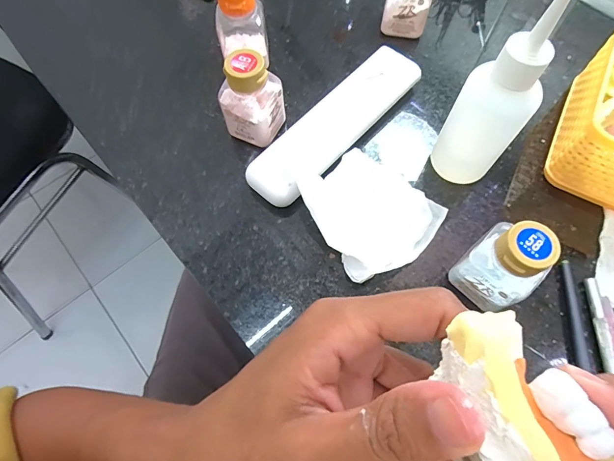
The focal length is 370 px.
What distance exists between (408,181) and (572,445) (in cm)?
22.9

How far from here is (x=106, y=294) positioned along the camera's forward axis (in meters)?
1.123

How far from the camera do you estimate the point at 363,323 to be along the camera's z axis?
0.134 meters

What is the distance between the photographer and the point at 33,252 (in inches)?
38.59

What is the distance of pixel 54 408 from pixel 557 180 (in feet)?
1.326

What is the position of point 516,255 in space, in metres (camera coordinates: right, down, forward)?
(0.117, 0.014, 0.207)

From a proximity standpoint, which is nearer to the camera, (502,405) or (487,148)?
(502,405)

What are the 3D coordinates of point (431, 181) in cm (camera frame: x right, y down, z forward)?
(10.3, -4.0, 30.6)

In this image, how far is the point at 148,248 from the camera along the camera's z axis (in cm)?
111.9

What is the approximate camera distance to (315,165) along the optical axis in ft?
0.971

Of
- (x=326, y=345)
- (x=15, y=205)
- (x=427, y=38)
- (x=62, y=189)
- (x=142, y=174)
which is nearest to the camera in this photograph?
(x=326, y=345)

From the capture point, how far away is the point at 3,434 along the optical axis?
0.775ft

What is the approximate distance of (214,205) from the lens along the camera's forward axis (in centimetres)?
30.0

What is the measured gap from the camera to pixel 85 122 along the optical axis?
1.103 feet

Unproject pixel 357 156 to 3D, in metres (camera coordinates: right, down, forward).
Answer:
(0.043, -0.062, 0.310)

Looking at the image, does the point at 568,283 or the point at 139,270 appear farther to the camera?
the point at 139,270

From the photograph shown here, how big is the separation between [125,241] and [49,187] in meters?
0.300

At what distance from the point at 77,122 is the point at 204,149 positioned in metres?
0.126

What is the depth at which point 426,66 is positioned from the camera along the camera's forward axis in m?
0.354

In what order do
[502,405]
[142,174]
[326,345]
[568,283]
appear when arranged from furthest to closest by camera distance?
[142,174] → [568,283] → [326,345] → [502,405]

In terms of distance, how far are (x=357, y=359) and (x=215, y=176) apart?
217 millimetres

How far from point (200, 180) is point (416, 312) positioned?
0.228 metres

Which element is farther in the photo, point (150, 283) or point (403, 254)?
point (150, 283)
